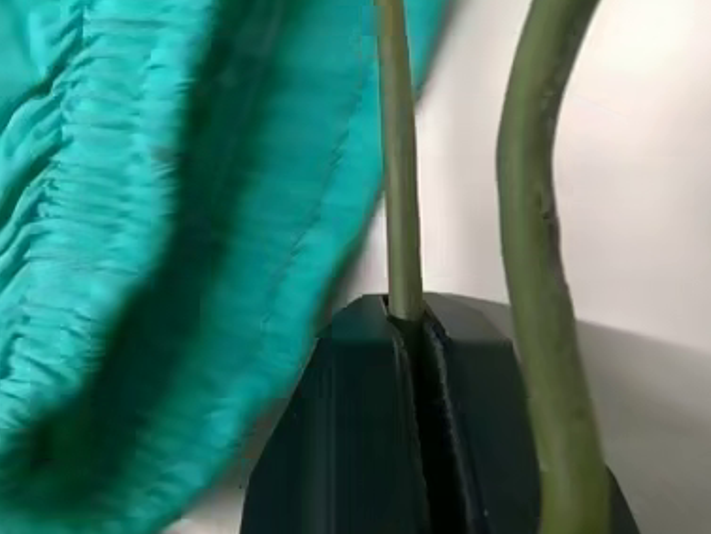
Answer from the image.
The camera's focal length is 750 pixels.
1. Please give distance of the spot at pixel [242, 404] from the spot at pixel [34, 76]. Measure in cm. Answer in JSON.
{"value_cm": 5.3}
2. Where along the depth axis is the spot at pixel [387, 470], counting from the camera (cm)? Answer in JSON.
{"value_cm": 6.2}
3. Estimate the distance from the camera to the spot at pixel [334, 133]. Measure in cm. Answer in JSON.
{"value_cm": 10.1}
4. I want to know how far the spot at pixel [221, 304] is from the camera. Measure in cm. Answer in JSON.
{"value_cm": 10.3}
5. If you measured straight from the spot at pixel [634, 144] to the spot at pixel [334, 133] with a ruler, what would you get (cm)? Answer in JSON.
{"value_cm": 3.8}
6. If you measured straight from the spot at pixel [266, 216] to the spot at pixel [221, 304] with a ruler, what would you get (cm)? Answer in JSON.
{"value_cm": 1.4}
